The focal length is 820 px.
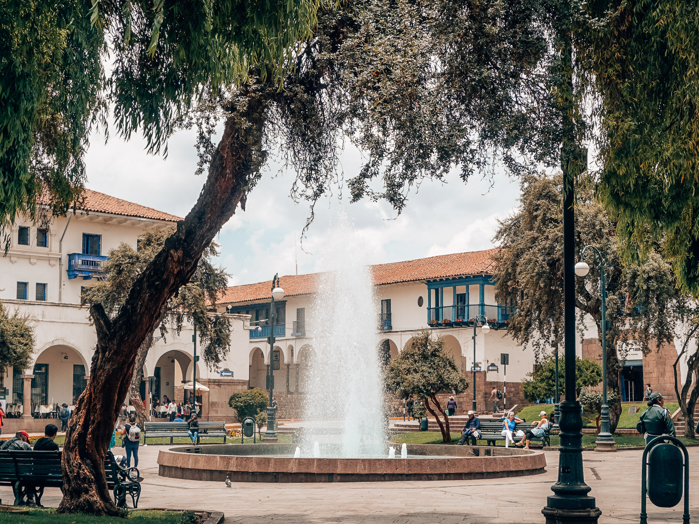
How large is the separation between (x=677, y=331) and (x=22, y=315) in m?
29.2

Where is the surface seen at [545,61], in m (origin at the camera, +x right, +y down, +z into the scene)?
(2.18, -2.22, 9.08)

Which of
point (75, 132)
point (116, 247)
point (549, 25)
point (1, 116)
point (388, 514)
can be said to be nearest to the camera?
point (1, 116)

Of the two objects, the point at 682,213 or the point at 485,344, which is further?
the point at 485,344

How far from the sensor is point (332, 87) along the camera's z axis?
10.8 metres

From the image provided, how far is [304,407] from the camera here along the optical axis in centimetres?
5459

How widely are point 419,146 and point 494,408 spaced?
36.3 meters

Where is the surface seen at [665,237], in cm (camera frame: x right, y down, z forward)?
(379, -29, 981)

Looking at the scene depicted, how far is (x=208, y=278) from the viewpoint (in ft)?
120

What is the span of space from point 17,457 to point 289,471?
5.28m

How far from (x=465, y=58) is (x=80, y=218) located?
37274 mm

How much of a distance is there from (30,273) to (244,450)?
26.6 metres

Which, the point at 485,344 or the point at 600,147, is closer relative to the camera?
the point at 600,147

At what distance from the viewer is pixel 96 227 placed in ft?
145

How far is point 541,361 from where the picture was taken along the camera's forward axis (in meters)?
45.9

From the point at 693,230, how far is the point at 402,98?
3620 mm

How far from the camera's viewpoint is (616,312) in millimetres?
30311

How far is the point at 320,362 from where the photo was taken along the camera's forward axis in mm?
52824

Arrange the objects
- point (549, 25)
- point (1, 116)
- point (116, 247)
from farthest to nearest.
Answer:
1. point (116, 247)
2. point (549, 25)
3. point (1, 116)

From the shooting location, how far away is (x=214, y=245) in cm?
3509

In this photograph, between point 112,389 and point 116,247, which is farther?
point 116,247

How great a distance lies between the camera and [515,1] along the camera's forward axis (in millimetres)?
8992

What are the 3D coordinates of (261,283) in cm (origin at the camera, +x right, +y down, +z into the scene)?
(-699, 168, 6486)
